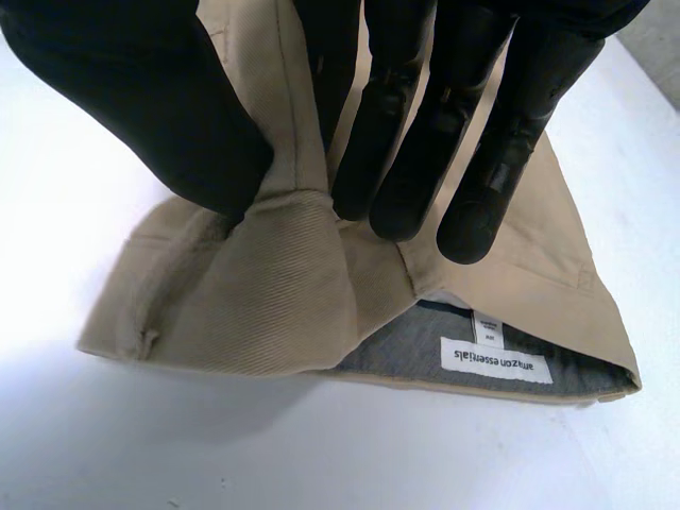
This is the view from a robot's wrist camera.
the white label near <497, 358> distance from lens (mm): 227
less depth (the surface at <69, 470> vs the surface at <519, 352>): surface at <69, 470>
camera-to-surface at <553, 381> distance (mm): 232
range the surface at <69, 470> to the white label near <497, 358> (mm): 199
